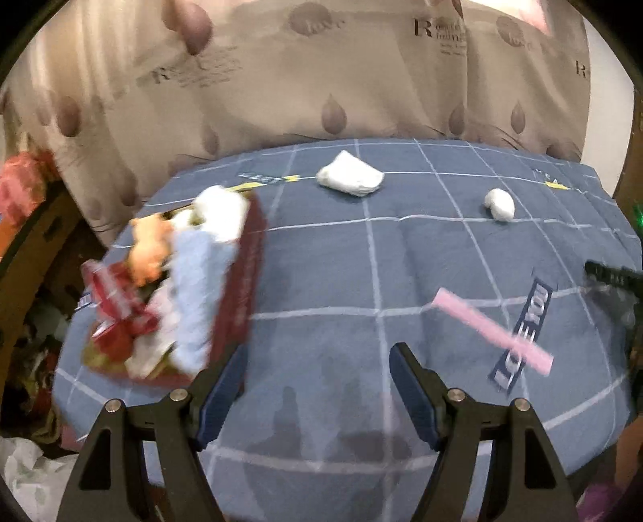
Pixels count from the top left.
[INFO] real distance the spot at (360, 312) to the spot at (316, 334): 1.6 in.
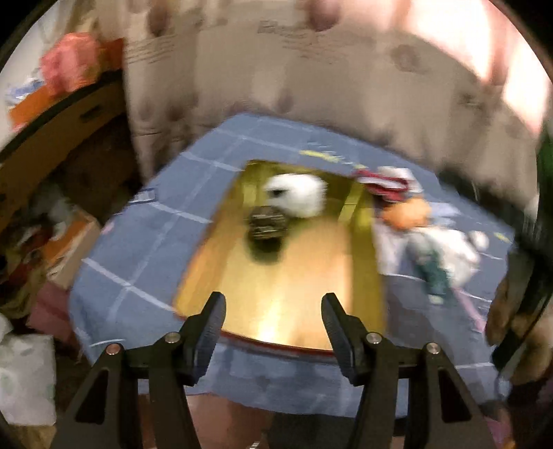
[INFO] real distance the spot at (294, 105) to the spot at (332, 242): 16.8 in.
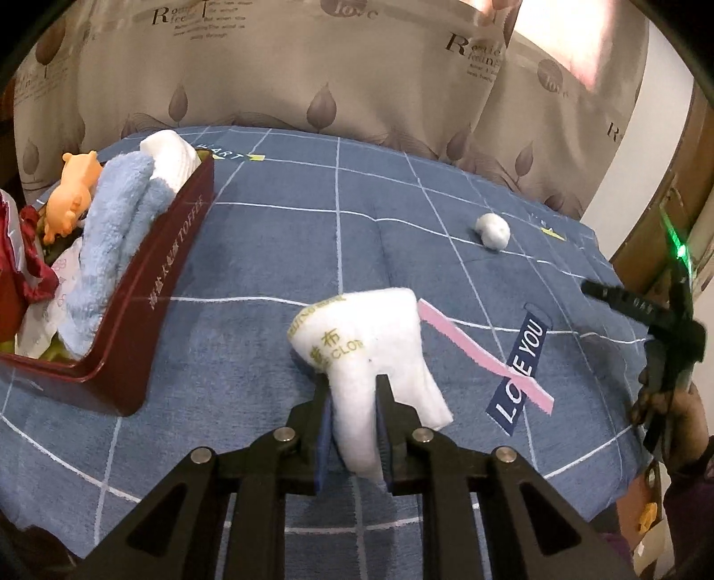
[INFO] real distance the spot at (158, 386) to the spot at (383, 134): 20.3 in.
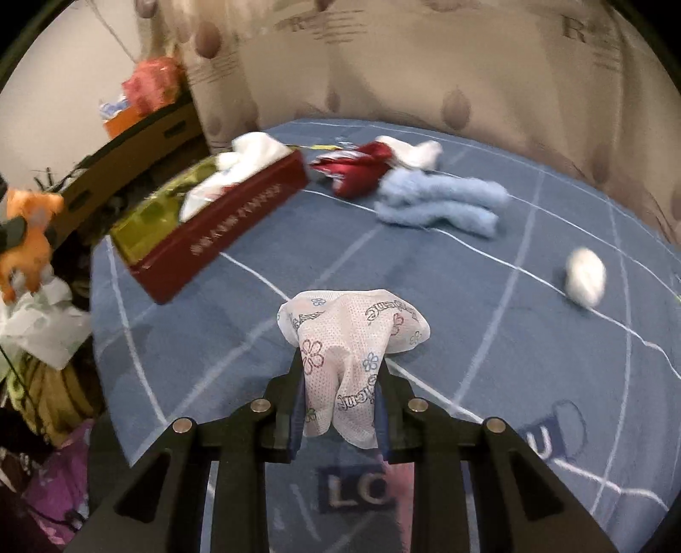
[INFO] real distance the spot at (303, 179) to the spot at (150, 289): 8.3 in.
